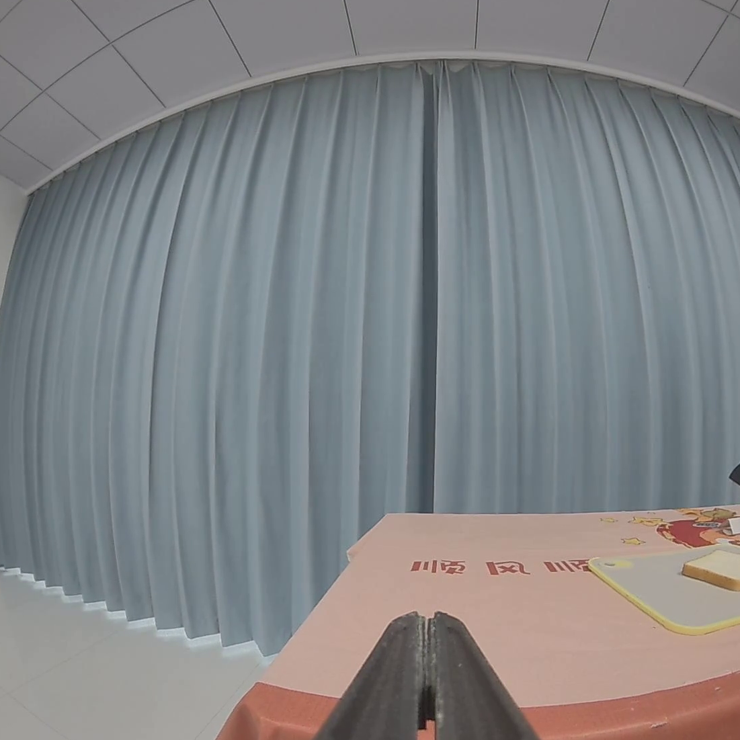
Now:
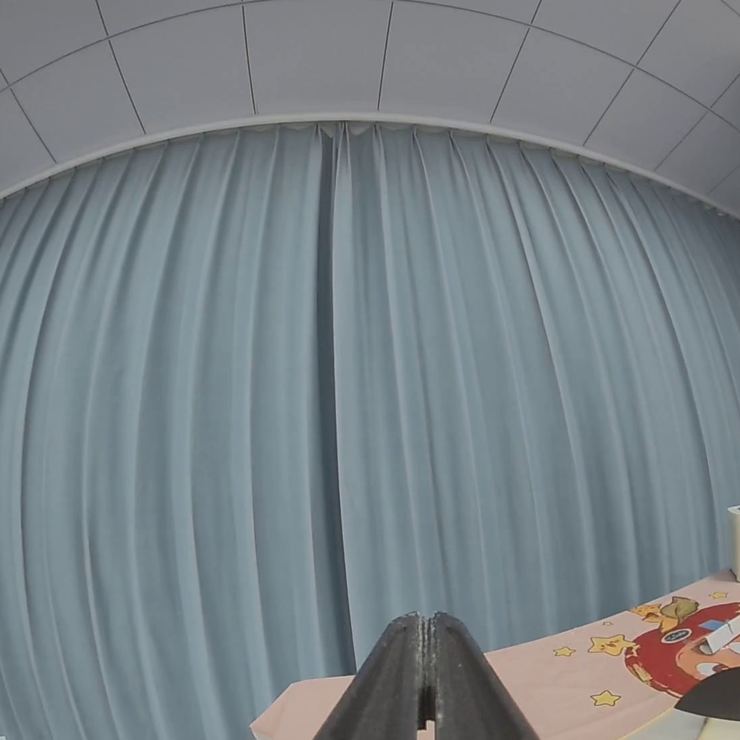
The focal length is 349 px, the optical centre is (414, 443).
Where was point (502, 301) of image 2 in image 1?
[594, 233]
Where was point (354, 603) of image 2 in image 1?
[438, 485]
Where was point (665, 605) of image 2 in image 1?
[707, 510]
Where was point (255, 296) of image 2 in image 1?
[367, 219]
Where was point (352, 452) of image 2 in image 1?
[449, 356]
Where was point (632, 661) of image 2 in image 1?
[663, 530]
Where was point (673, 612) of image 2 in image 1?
[711, 514]
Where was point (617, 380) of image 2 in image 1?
[702, 320]
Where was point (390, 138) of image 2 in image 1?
[488, 74]
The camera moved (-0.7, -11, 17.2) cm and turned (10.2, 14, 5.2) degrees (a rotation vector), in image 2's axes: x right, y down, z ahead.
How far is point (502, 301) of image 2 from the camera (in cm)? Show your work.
Same point in image 1: (594, 233)
Lens distortion: too large to triangulate
Estimated depth: about 124.6 cm
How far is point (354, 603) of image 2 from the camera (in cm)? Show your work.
Same point in image 1: (438, 485)
Lens distortion: too large to triangulate
Estimated depth: about 94.3 cm
